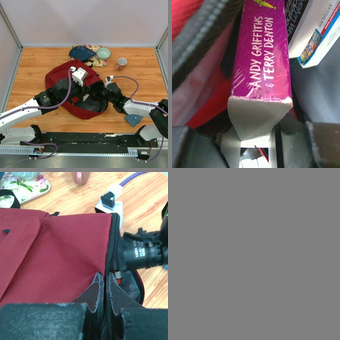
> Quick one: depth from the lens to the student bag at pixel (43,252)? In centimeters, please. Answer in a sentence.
Along the camera's viewing axis, the student bag at pixel (43,252) is 25.1 cm out.
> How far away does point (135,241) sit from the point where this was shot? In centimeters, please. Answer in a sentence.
From the look of it, point (135,241) is 21.5 cm from the camera.
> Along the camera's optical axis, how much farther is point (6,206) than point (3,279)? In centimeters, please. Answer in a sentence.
Compared with point (3,279), point (6,206) is farther from the lens by 20.2 cm.
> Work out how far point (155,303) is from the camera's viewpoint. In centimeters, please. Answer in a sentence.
The distance between the lens and point (155,303) is 38.1 cm.
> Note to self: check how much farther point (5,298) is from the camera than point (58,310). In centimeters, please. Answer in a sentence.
Relative to the camera, point (5,298) is deeper than point (58,310) by 20.1 cm.
